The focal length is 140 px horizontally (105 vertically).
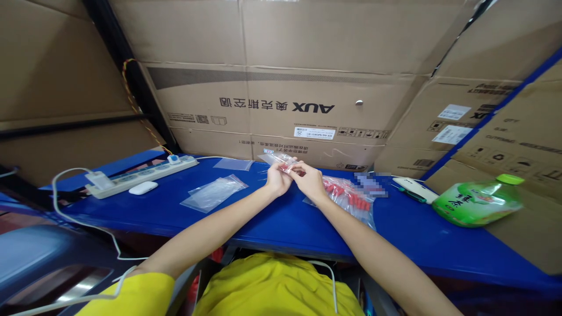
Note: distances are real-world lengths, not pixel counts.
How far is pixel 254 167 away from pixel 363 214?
43.7 centimetres

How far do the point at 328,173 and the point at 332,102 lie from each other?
0.370 meters

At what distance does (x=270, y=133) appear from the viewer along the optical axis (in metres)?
0.542

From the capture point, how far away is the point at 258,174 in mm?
555

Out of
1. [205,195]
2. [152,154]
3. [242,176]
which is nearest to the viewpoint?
[205,195]

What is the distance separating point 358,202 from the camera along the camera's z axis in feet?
1.359

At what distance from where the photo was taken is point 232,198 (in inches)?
16.64

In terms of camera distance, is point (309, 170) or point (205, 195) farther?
point (205, 195)

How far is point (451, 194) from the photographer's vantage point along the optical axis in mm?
393

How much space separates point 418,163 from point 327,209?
53.5 centimetres

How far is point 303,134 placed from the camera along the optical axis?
0.522m

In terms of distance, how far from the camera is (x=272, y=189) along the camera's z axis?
1.181ft

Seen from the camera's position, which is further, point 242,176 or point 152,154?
point 152,154

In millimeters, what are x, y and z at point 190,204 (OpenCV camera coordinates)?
(-265, 167, 391)

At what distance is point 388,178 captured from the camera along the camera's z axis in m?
0.603

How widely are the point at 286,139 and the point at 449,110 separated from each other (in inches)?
20.74

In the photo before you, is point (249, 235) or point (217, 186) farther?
point (217, 186)

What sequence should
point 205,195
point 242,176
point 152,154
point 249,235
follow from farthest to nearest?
point 152,154 → point 242,176 → point 205,195 → point 249,235

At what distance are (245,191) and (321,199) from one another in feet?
0.812

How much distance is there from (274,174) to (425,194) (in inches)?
22.26

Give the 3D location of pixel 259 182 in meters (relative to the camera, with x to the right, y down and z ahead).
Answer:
(-0.093, 0.109, 0.508)

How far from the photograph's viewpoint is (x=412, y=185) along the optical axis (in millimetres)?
559

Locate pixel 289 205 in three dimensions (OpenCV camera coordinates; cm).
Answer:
(1.3, 17.6, 40.0)
